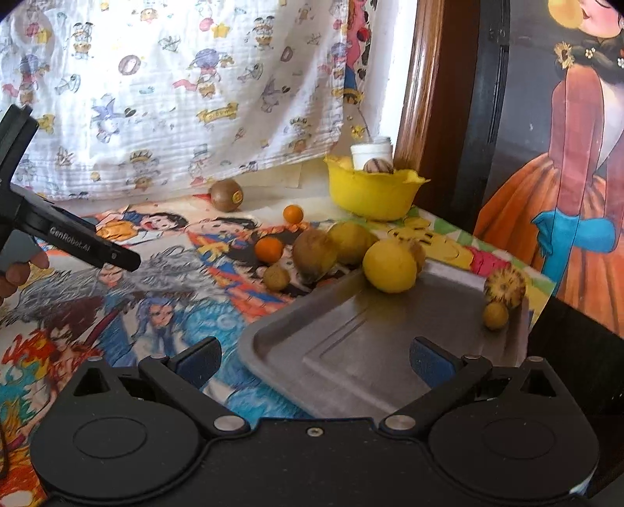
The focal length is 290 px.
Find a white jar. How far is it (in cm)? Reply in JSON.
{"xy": [371, 154], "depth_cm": 50.1}
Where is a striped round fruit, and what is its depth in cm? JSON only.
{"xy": [504, 288], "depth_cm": 27.3}
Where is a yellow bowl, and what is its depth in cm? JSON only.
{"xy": [371, 191], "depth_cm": 49.8}
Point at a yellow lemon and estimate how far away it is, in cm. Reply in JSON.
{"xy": [389, 265], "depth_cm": 29.6}
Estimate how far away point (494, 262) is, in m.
0.460
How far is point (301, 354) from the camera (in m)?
0.217
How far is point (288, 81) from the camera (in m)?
0.474
